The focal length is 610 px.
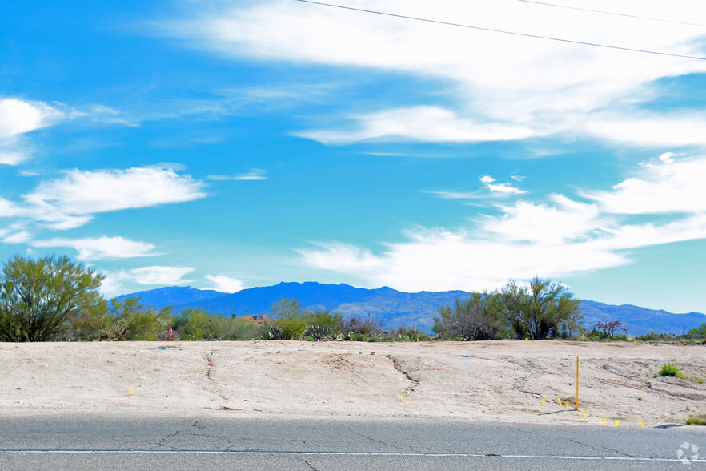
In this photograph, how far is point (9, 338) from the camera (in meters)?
26.5

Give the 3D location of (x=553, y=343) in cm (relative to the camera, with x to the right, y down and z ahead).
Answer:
(906, 486, 2759)

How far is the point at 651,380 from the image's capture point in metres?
19.7

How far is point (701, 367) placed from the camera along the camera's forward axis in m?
21.7

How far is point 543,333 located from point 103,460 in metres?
30.6

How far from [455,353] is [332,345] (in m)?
4.71

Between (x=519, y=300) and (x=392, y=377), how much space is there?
63.3 feet

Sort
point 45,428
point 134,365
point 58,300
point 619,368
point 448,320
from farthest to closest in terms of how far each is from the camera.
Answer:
1. point 448,320
2. point 58,300
3. point 619,368
4. point 134,365
5. point 45,428

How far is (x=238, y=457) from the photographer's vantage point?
8.29 m

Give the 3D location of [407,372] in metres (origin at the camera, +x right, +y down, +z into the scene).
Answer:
(1.66, 4.22, 18.80)

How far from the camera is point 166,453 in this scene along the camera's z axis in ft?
27.5

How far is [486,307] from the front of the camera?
116 feet

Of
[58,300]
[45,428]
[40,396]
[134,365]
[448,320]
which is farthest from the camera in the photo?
[448,320]

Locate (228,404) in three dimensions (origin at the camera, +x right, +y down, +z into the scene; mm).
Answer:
(-2930, 3966, 14375)

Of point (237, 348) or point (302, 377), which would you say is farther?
point (237, 348)

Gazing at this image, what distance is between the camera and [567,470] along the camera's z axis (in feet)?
26.6

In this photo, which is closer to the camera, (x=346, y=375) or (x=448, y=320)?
(x=346, y=375)

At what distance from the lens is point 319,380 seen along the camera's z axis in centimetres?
1744

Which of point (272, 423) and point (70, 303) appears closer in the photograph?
point (272, 423)

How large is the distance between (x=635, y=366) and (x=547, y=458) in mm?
14216

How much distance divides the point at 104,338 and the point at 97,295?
2.09 meters

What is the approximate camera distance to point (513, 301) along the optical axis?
1405 inches

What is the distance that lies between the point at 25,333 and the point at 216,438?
69.6 feet
